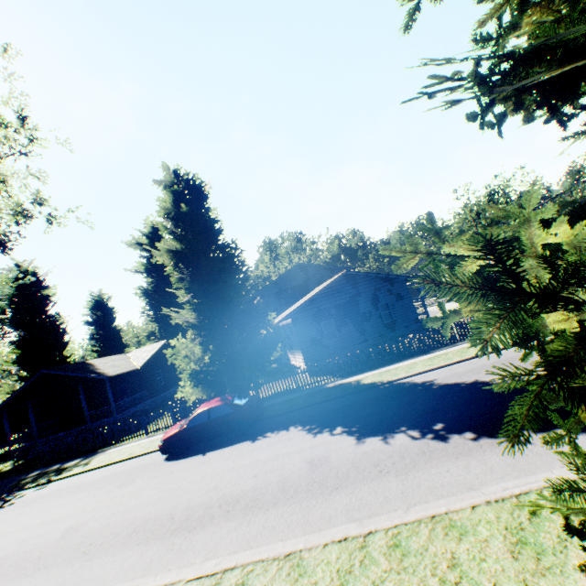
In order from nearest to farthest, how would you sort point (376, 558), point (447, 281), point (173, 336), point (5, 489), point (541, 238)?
point (447, 281) < point (541, 238) < point (376, 558) < point (5, 489) < point (173, 336)

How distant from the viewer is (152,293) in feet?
132

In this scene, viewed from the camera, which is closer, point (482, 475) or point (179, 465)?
point (482, 475)

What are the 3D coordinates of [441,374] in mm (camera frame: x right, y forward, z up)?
(6459, 12719, -3557)

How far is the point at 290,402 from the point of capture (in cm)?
1556

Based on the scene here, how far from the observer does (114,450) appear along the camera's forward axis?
17328mm

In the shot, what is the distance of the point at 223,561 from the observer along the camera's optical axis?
5.79 meters

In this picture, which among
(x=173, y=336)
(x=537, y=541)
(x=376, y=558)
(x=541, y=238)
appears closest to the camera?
(x=541, y=238)

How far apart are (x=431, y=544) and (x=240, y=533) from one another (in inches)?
160

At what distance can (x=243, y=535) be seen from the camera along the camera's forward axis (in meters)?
6.39

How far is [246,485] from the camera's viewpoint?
845 centimetres

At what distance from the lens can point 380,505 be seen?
5.96 m

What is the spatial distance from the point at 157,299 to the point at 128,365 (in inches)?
492

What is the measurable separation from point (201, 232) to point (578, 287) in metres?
18.4

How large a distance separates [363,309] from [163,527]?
18.1 metres

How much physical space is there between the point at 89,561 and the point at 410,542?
7.76m

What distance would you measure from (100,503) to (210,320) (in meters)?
9.29

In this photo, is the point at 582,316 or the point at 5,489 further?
the point at 5,489

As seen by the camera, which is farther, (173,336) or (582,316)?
(173,336)

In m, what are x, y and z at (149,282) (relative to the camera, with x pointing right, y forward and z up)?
(-21.61, 44.19, 1.59)

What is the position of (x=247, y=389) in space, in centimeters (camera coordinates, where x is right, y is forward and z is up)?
(-261, 1686, -556)

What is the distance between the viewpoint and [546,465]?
18.5ft

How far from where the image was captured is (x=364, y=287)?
23.1m
